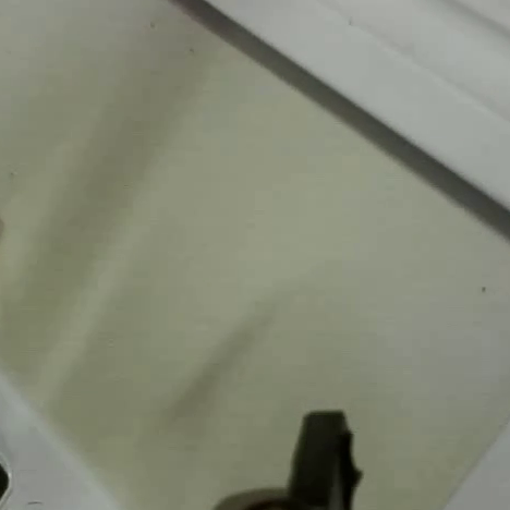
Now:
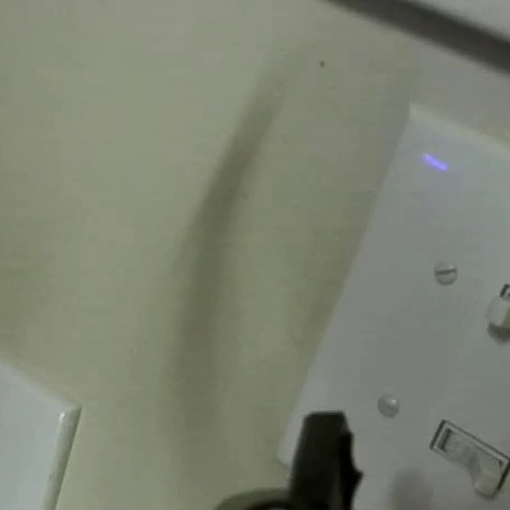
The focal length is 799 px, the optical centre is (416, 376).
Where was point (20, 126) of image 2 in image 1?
[179, 265]
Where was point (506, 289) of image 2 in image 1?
out of view
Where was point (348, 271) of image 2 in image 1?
[460, 485]
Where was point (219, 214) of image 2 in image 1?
[347, 395]
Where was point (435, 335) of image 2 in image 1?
out of view
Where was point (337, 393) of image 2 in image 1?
out of view
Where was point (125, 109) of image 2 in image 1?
[284, 278]
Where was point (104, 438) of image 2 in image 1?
out of view
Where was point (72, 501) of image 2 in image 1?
out of view
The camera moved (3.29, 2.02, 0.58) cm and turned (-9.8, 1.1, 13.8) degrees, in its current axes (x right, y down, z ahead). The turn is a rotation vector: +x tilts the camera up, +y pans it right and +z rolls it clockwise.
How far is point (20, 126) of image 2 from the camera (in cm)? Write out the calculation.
Same point in image 1: (179, 265)
Lens distortion: small
Without the rotation = (179, 265) rotated by (9.8, -1.1, -13.8) degrees = (117, 186)
Parallax in x = 117 - 20 = 97 px
Pixels from centre = 117 - 416 = -299 px
Depth = (focal length * move right - pixels from centre * move ahead) / parallax = (799 * 3.29 - (-299) * 0.58) / 97 = (2628.71 - (-173.42)) / 97 = 2802.13 / 97 = 28.9 cm
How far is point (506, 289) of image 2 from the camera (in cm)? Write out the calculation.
Same point in image 1: out of view, so can't triangulate
Depth by eye ≈ 22.7 cm
